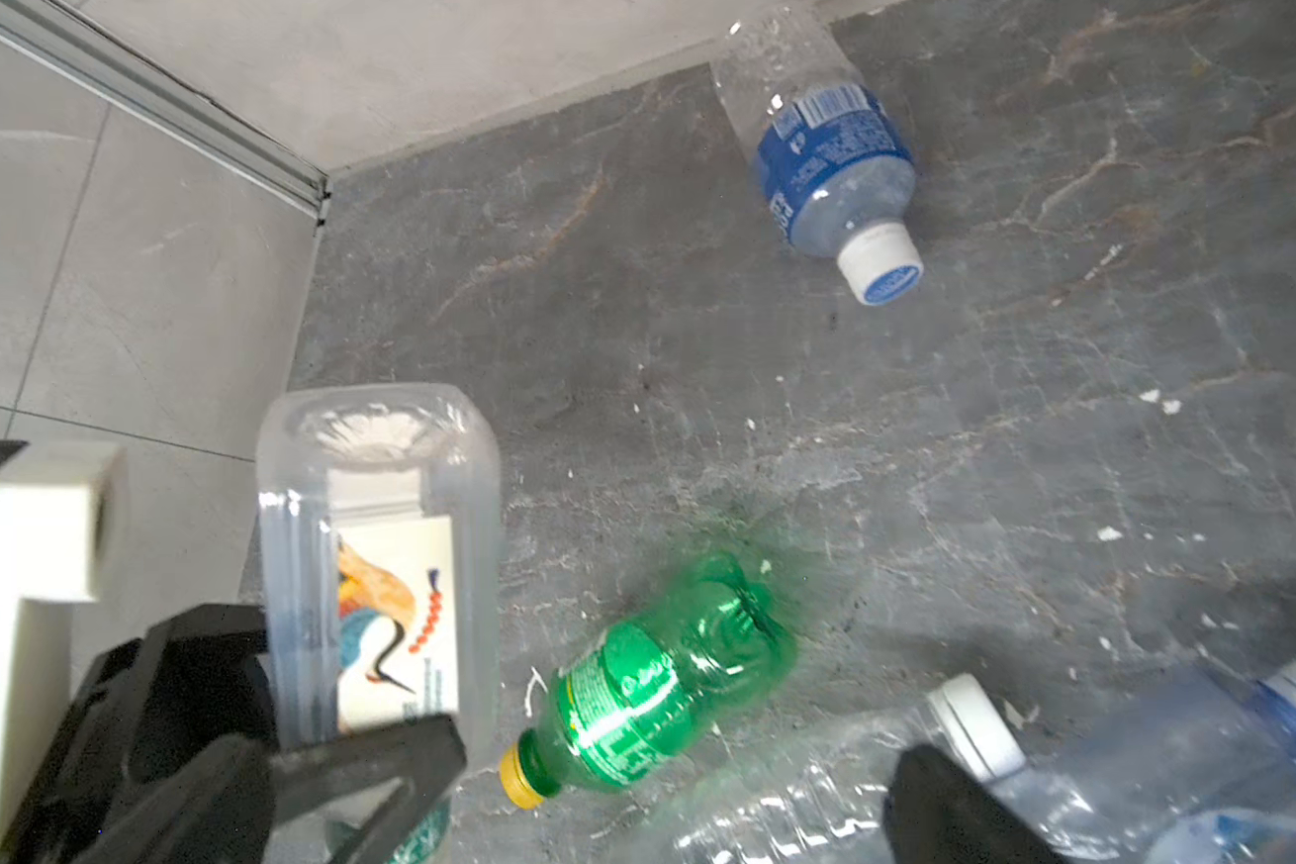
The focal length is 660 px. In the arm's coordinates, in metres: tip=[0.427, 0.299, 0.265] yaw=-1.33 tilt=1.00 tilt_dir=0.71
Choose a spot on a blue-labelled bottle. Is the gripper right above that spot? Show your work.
Blue-labelled bottle: at (829, 146)
Going straight down, the gripper lands at: (904, 703)
Error right in the picture ≈ 0.020 m (measured parallel to the ground, though from here the point appears left of the landing spot)
Error up in the picture ≈ 0.217 m
Picture right, in the arm's axes = (cos(yaw), sin(yaw)) = (cos(-1.33), sin(-1.33)) = (0.238, -0.971)
Picture up, in the arm's axes = (-sin(yaw), cos(yaw)) = (0.971, 0.238)
Move = error right * picture right + error up * picture up = 0.020 * (0.238, -0.971) + 0.217 * (0.971, 0.238) = (0.215, 0.032) m
New position = tip + move = (0.427, 0.299) + (0.215, 0.032) = (0.642, 0.331) m
Distance to move = sqrt(0.215^2 + 0.032^2) = 0.217 m
Lined up (within 0.02 m)? 0.217 >= 0.02, so no
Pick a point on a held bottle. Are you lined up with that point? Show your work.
Held bottle: at (377, 557)
Going straight down, the gripper lands at: (904, 703)
Error right in the picture ≈ -0.072 m
Error up in the picture ≈ 0.038 m
Picture right, in the arm's axes = (cos(yaw), sin(yaw)) = (cos(-1.33), sin(-1.33)) = (0.238, -0.971)
Picture up, in the arm's axes = (-sin(yaw), cos(yaw)) = (0.971, 0.238)
Move = error right * picture right + error up * picture up = -0.072 * (0.238, -0.971) + 0.038 * (0.971, 0.238) = (0.020, 0.079) m
New position = tip + move = (0.427, 0.299) + (0.020, 0.079) = (0.447, 0.378) m
Distance to move = sqrt(0.020^2 + 0.079^2) = 0.081 m
Lined up (within 0.02 m)? 0.081 >= 0.02, so no
